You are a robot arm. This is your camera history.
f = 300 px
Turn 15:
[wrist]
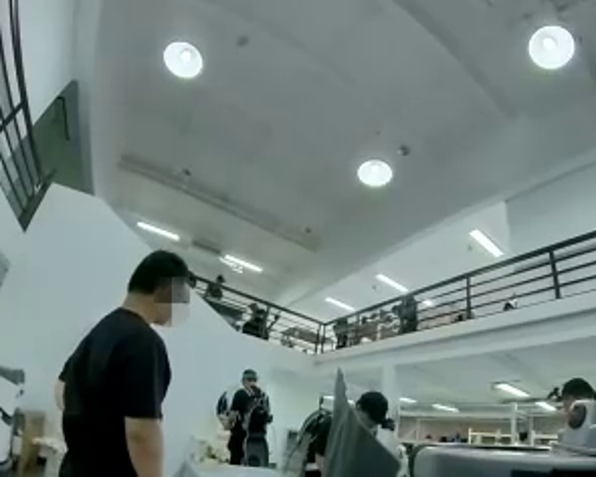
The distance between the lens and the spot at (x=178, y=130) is 6.92 m.
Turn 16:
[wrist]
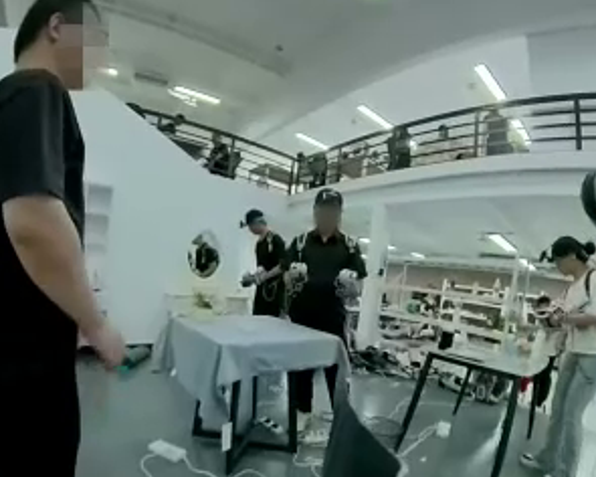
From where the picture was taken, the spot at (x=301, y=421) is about 2.20 m away.
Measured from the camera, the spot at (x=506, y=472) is 1.40 m away.
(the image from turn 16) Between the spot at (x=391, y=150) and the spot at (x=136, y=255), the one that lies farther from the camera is the spot at (x=391, y=150).
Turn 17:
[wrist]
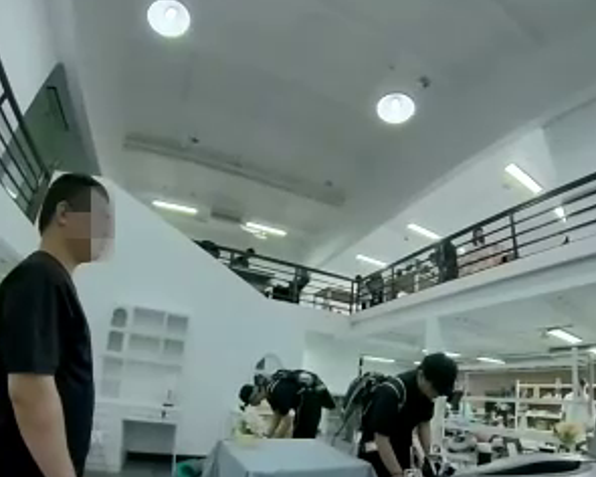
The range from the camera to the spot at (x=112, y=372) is 3.49 m.
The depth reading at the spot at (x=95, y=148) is 6.24 m.
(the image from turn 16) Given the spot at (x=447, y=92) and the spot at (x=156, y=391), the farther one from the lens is the spot at (x=447, y=92).
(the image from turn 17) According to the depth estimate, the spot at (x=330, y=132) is 7.12 m from the camera.
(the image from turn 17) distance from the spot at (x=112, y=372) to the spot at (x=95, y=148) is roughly 4.91 m
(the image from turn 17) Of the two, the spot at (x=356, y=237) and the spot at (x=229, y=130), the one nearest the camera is the spot at (x=229, y=130).
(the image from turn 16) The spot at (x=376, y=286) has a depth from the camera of 5.12 m.
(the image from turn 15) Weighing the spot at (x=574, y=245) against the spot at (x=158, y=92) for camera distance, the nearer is the spot at (x=574, y=245).
